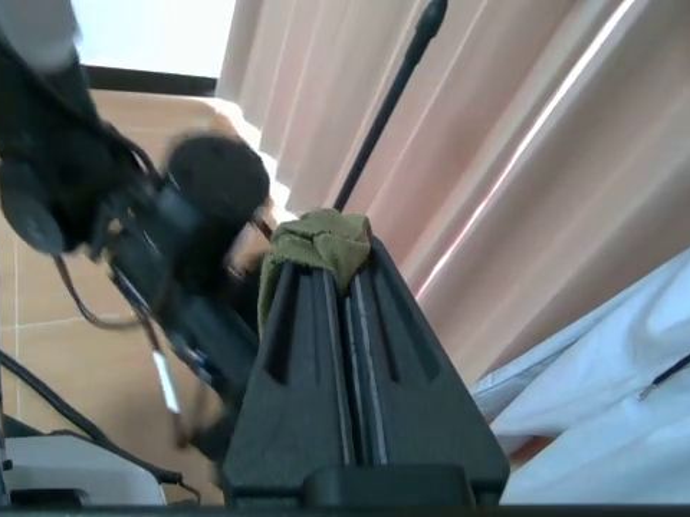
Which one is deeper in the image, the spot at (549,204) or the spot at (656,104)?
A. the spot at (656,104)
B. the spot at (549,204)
B. the spot at (549,204)
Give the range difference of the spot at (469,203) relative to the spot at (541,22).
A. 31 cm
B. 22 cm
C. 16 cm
B. 22 cm
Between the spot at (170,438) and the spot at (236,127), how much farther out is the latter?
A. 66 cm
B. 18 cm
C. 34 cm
A. 66 cm
